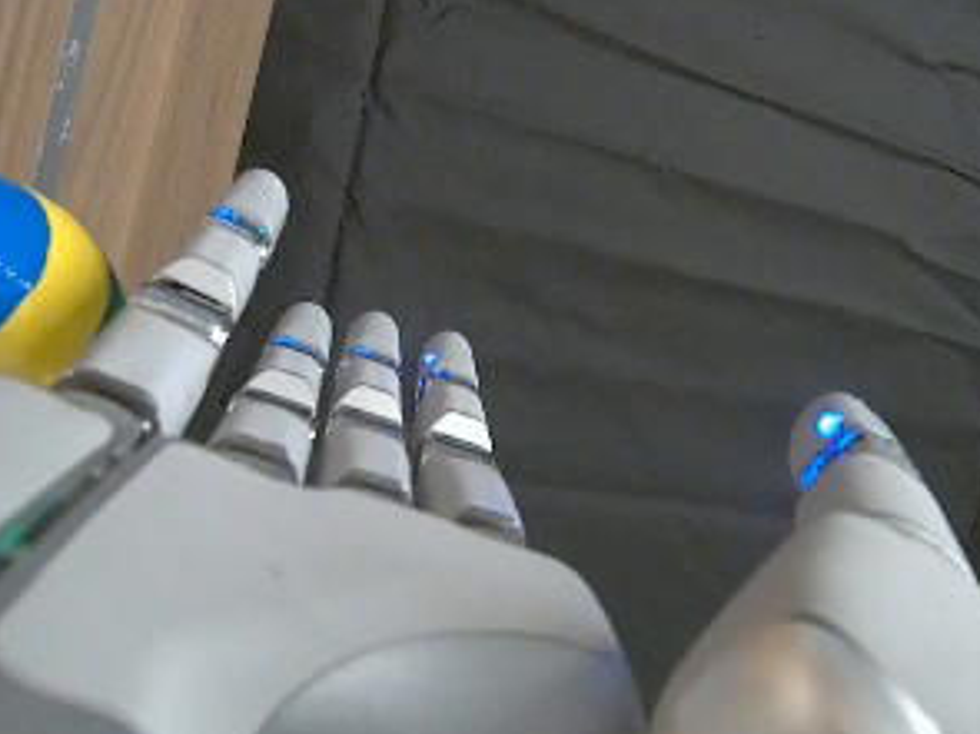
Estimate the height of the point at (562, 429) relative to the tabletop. 29 cm
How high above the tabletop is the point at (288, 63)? 0 cm
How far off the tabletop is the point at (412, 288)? 13 cm
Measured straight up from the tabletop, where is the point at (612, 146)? 28 cm
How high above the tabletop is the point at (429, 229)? 14 cm
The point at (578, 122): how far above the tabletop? 25 cm
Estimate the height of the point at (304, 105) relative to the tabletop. 2 cm
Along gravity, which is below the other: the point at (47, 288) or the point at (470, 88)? the point at (47, 288)
